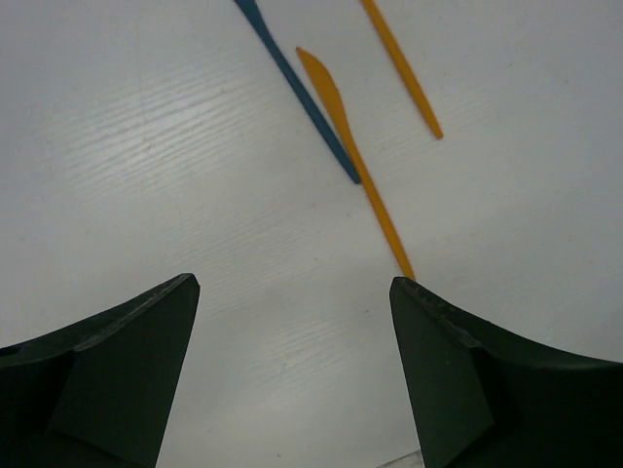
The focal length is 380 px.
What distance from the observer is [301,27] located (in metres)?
0.257

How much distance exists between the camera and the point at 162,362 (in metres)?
0.115

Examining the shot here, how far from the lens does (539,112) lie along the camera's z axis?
0.269 m

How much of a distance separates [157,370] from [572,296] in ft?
0.988

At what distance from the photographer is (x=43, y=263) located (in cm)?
26.8

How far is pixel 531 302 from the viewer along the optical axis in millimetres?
285

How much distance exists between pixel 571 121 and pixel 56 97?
1.186 feet

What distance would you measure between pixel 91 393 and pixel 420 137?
24.9cm

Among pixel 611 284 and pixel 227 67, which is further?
pixel 611 284

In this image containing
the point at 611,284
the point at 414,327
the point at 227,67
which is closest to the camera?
the point at 414,327

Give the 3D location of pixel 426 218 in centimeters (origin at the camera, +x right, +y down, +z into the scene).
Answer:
(8.6, -1.5, 27.4)

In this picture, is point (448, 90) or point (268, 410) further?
point (268, 410)

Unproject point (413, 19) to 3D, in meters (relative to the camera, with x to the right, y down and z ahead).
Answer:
(0.073, -0.151, 0.259)

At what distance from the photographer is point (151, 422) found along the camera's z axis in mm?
108

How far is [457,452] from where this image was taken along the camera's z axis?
85 millimetres

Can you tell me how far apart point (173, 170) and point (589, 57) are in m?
0.303

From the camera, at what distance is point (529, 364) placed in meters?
0.063

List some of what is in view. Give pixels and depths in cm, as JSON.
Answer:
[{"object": "blue utensil", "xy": [302, 97], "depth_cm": 26.1}, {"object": "orange knife", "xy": [354, 161], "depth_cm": 26.6}]
